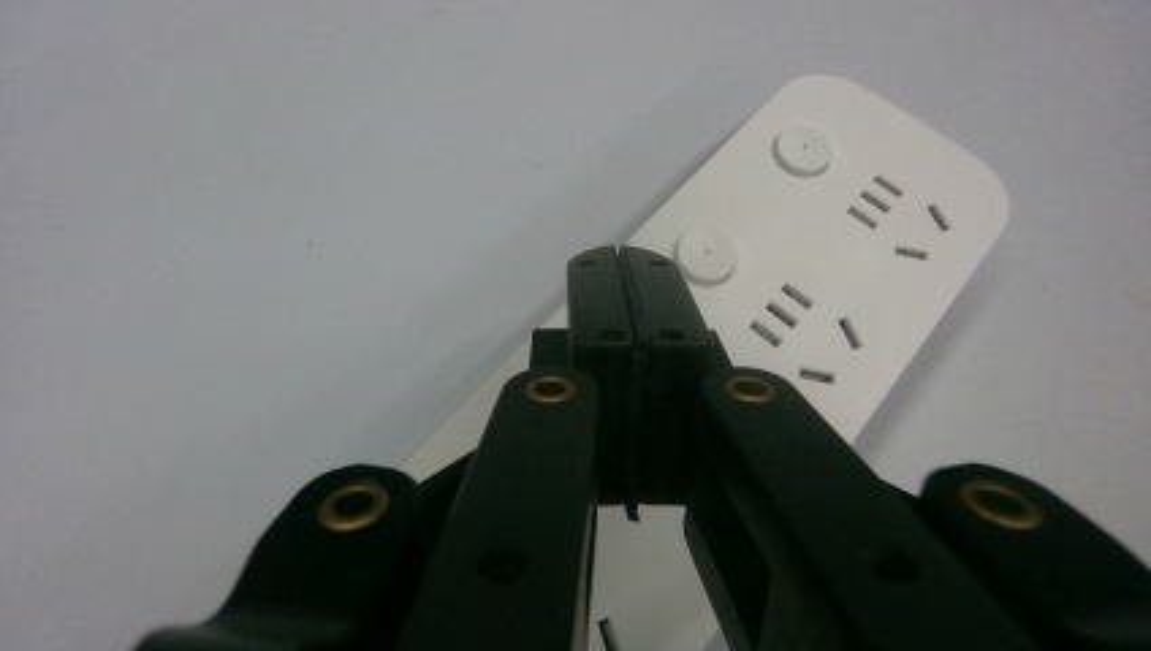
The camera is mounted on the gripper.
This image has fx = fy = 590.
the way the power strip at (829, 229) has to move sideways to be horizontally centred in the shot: left.
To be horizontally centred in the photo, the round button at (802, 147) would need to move left.
